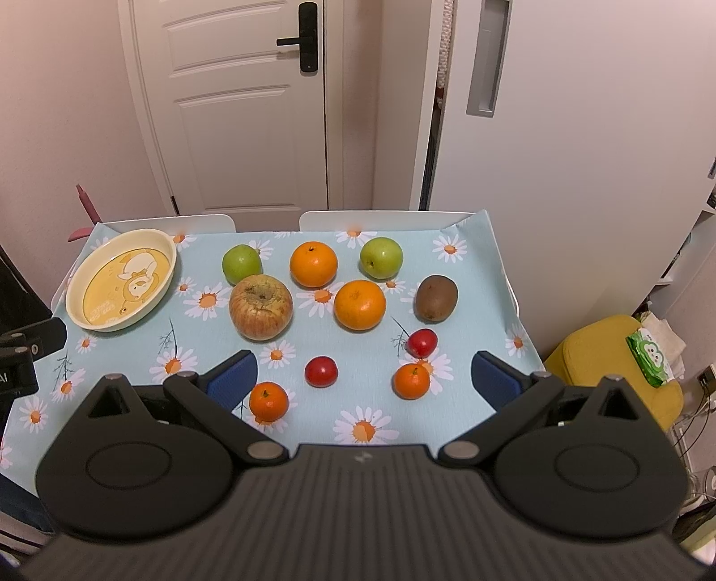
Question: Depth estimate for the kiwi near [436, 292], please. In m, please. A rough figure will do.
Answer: 0.38 metres

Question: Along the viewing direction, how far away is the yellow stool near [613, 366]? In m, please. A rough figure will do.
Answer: 0.68 metres

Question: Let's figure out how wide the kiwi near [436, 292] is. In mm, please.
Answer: 50 millimetres

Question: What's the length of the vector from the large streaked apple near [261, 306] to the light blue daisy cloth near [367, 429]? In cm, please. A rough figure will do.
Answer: 16 centimetres

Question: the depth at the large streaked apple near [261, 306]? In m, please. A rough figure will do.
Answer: 0.33 metres

